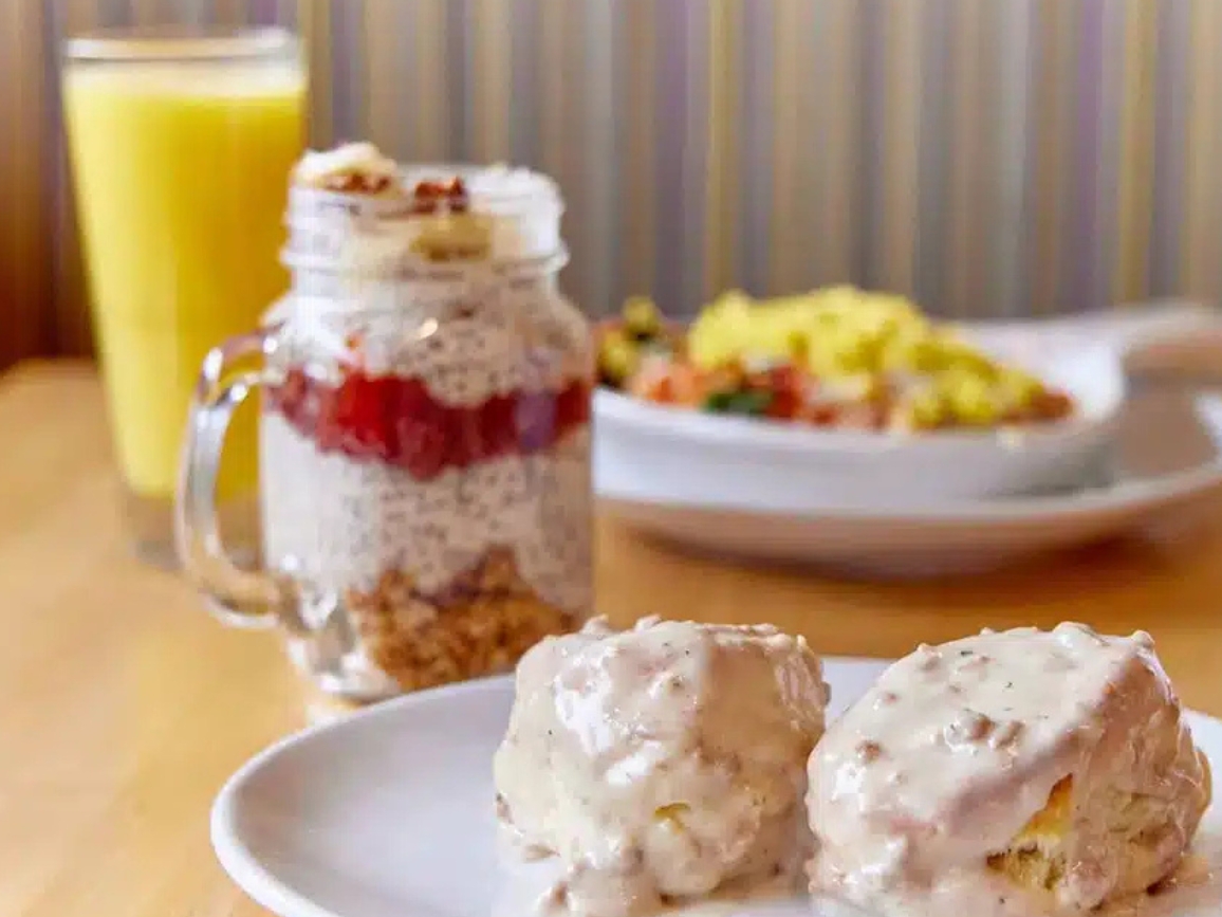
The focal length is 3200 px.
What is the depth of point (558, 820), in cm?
68.0
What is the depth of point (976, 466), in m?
0.97
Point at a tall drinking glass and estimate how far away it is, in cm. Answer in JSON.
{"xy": [179, 235], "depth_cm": 98.3}
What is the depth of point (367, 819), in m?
0.71
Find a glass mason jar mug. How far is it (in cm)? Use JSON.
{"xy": [409, 434], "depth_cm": 80.6}
